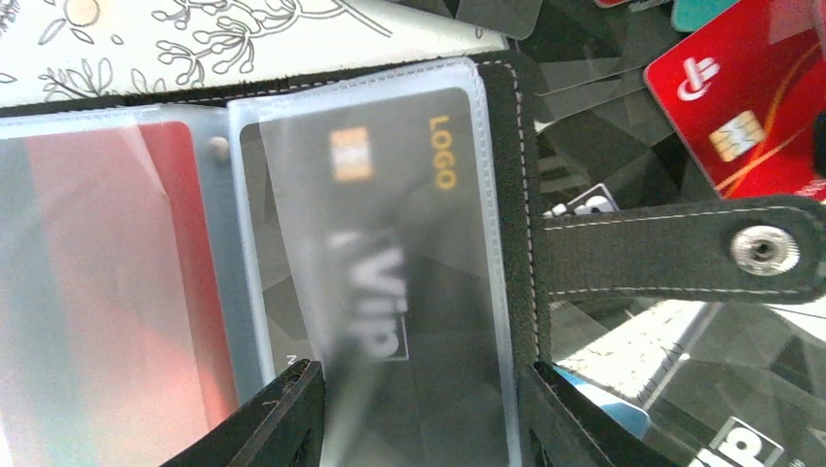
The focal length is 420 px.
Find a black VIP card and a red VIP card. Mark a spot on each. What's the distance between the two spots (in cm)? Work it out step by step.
Black VIP card: at (377, 199), depth ≈ 9.6 cm
Red VIP card: at (735, 82), depth ≈ 10.0 cm
Offset in the image plane ≈ 9.1 cm
Depth offset = 10.0 - 9.6 = 0.4 cm
Distance = sqrt(offset in the image plane^2 + depth offset^2) = sqrt(9.1^2 + 0.4^2) = 9.1 cm
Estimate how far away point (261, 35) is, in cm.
10.7
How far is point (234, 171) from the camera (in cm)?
9.9
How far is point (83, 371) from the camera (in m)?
0.106
